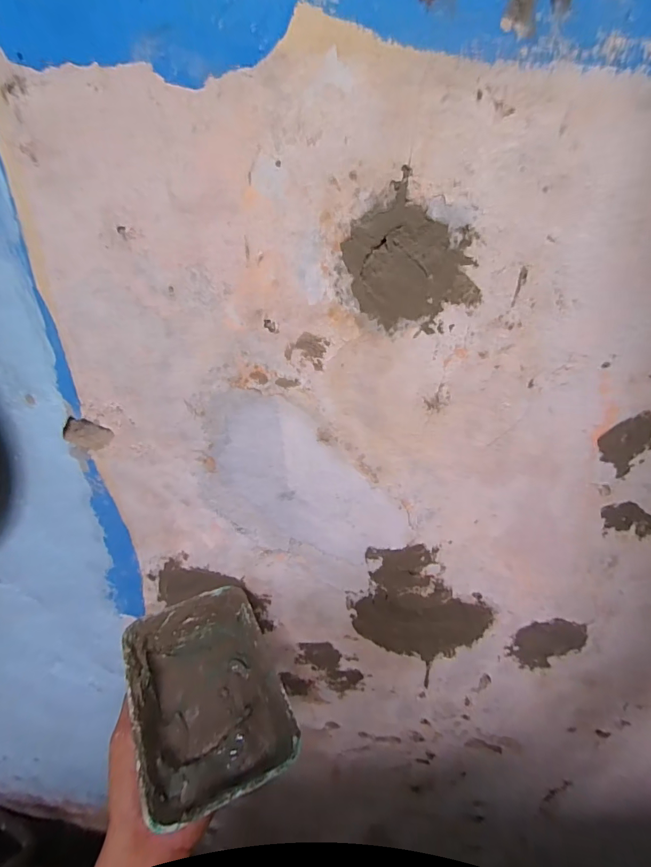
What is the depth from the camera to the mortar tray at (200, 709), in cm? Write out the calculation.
Edge pixels: (160, 611), (232, 801)
True size across the line of sight ≈ 17.7 cm
Size in the image = √((232 − 160)² + (801 − 611)²) = 203 px
Focal length ≈ 420 px
Distance = focal length × true size / size in the image = 420 × 17.7 / 203 = 36.6 cm
